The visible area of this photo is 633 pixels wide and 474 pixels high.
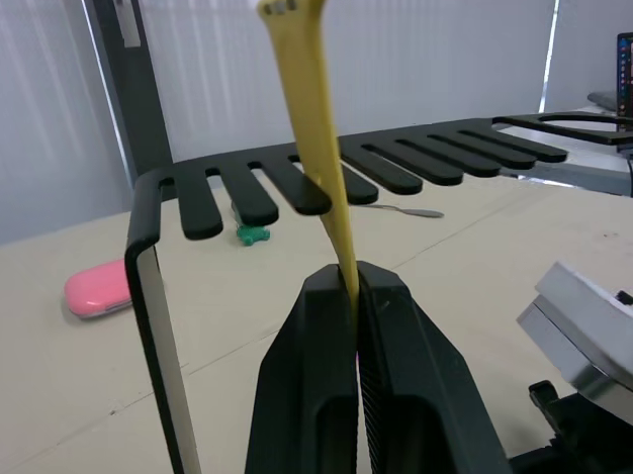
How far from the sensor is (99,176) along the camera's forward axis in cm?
73.8

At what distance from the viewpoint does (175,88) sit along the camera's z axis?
29.57 inches

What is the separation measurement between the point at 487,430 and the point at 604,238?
474 mm

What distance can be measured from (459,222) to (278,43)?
18.23 inches

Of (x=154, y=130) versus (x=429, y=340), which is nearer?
(x=429, y=340)

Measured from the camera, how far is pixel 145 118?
2.355ft

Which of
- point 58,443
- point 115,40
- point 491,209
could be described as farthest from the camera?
point 115,40

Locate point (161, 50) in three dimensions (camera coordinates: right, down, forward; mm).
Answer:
(-282, -339, 718)

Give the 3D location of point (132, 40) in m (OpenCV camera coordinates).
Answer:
(-0.312, -0.333, 0.671)

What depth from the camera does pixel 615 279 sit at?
35.4 cm

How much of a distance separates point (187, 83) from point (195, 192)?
0.77 m

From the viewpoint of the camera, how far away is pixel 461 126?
4.65 inches

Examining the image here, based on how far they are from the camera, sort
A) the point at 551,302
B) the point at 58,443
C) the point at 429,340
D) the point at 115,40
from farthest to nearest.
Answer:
the point at 115,40 > the point at 58,443 > the point at 551,302 > the point at 429,340

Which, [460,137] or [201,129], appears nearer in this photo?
[460,137]

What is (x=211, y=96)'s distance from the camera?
0.79 meters

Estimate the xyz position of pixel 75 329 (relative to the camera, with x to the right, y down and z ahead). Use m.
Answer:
(-0.213, 0.082, 0.349)

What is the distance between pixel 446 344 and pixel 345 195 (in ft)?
0.10

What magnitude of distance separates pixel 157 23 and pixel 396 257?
609 mm

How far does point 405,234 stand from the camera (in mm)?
472

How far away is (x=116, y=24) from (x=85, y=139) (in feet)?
0.67

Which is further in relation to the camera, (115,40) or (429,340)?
(115,40)

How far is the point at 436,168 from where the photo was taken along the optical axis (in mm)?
94

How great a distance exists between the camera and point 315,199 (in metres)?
0.07
